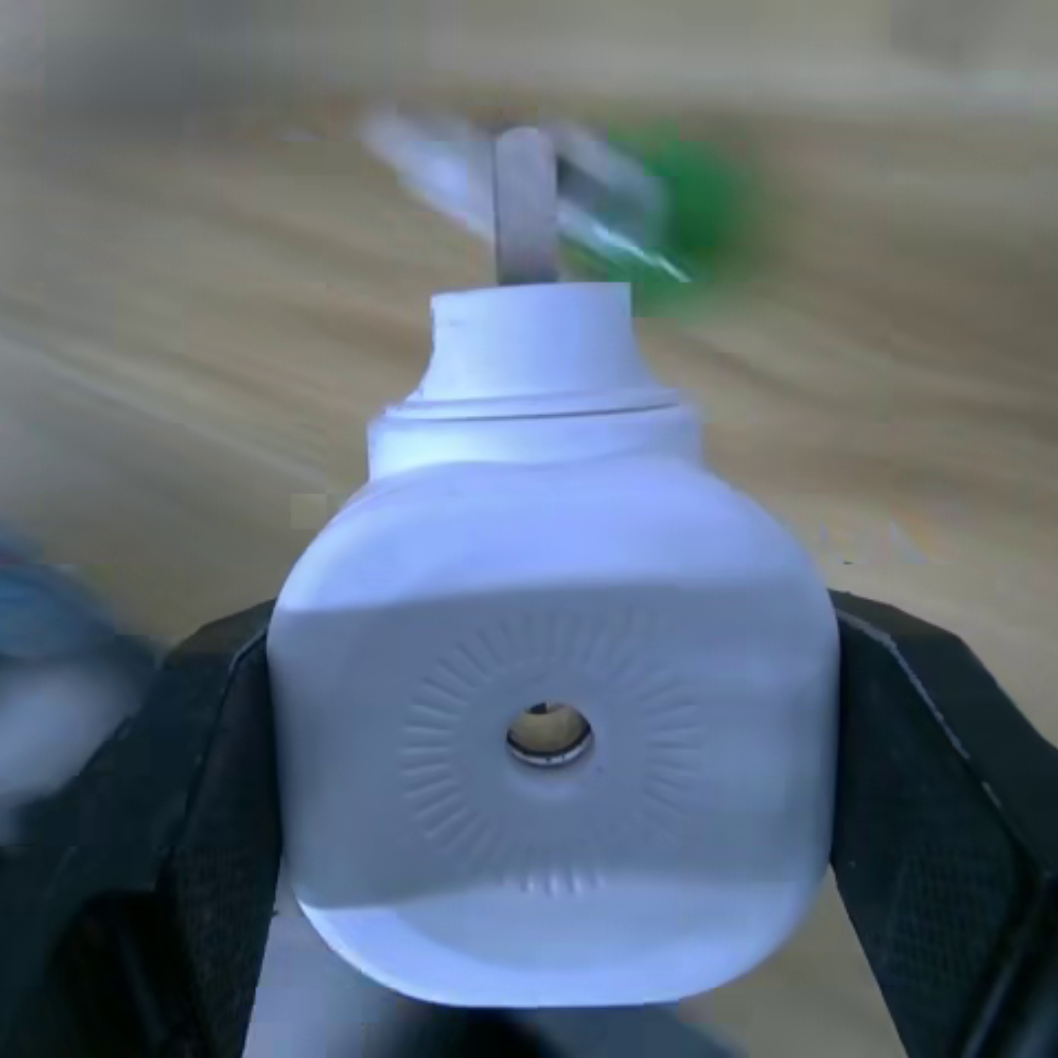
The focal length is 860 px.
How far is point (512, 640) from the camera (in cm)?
8.0
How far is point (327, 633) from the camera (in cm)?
8.1
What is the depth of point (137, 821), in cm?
6.1
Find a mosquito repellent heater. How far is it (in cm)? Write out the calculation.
Position in the image: (554, 739)
Opposite edges: (552, 214), (552, 1006)
Size in pixels = 1006 − 214 = 792 px
Real size ≈ 8.6 cm
Depth = focal length × real size / size in pixels = 860 × 8.6 / 792 = 9.3 cm
